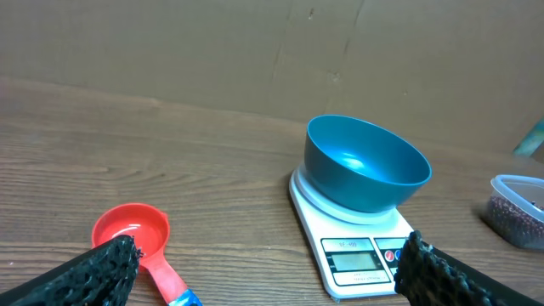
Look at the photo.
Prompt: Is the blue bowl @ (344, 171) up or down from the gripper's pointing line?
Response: down

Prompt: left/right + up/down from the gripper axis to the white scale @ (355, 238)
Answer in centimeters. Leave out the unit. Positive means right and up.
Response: (9.8, -16.1)

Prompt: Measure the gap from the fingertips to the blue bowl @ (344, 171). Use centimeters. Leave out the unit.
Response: 22.1

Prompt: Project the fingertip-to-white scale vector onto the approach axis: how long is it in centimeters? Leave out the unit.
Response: 17.8

